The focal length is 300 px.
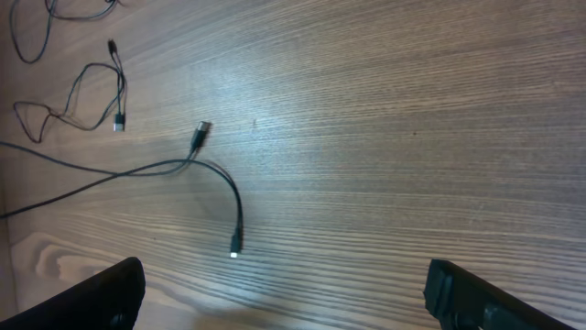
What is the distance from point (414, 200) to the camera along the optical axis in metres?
0.305

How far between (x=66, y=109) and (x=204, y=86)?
0.329 m

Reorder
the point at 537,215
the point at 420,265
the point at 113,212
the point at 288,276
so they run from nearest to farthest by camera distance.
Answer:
the point at 537,215 < the point at 420,265 < the point at 288,276 < the point at 113,212

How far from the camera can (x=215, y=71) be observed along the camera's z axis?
0.404m

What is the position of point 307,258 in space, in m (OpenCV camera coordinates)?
(0.021, 0.114, 0.363)

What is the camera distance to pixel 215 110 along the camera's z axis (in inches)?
16.08

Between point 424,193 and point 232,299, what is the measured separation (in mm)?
297

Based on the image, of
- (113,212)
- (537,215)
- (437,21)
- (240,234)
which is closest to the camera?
(537,215)

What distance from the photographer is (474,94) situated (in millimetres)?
275

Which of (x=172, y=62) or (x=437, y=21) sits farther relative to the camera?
(x=172, y=62)

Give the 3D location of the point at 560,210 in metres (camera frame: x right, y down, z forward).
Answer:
(0.233, 0.039, 0.253)

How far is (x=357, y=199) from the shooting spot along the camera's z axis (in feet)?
1.085

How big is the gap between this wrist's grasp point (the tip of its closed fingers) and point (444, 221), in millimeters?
252

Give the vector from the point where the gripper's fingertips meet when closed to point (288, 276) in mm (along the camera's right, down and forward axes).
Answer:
(-1, 107, 282)

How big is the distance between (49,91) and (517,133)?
76.8 cm

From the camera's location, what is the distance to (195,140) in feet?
1.391

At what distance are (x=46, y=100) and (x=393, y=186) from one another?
0.684 metres

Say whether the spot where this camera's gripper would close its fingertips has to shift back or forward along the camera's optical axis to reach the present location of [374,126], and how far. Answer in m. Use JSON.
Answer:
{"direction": "forward", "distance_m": 0.222}

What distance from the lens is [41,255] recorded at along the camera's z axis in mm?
652

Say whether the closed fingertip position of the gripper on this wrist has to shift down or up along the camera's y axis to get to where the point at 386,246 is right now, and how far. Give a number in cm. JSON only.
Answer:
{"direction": "down", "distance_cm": 5.3}

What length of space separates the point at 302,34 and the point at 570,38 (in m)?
0.244

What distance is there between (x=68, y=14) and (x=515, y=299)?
73.2cm

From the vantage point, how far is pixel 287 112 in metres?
0.361

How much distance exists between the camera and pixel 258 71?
37.4cm

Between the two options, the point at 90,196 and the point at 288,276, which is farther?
the point at 90,196

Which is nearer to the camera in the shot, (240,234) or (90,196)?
(240,234)

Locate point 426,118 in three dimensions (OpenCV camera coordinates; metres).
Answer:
(0.136, -0.046, 0.294)
